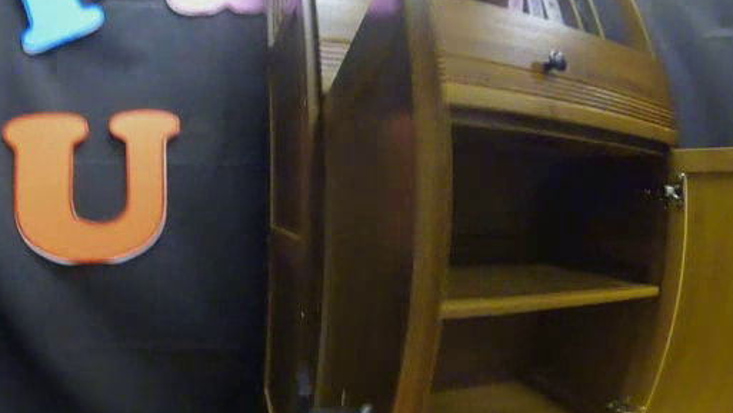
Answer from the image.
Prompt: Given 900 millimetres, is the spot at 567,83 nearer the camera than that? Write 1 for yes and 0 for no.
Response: 1

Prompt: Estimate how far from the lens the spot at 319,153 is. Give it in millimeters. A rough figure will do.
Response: 395

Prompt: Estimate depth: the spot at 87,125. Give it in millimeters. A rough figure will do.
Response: 647

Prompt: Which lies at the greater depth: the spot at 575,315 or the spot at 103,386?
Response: spot at 575,315

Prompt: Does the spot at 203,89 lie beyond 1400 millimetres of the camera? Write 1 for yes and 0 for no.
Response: 0

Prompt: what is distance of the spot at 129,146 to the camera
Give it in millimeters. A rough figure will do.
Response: 674

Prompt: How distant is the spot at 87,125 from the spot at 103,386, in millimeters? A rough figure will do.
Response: 523

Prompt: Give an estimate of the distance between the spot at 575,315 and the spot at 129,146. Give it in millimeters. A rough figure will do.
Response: 843

